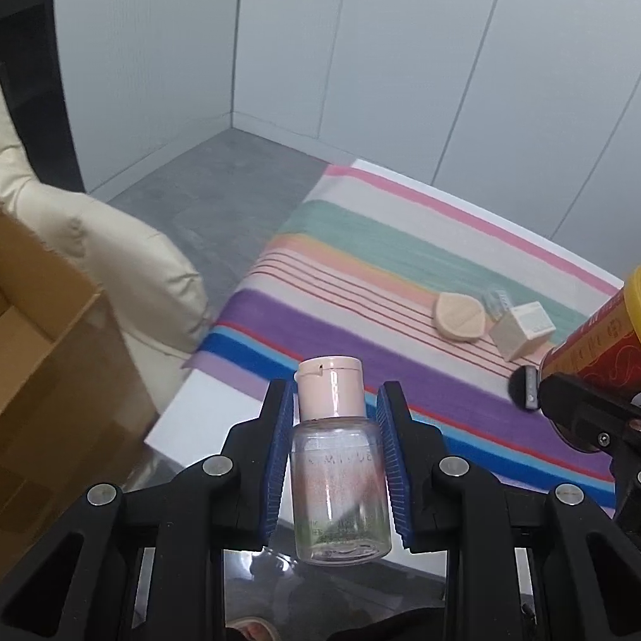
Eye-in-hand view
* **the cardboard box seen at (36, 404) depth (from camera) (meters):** 0.157
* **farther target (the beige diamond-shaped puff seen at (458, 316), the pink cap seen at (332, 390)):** beige diamond-shaped puff
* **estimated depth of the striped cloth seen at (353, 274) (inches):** 18.4
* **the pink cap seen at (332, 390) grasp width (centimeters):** 2.0
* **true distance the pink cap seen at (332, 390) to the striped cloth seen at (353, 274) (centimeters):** 36.0
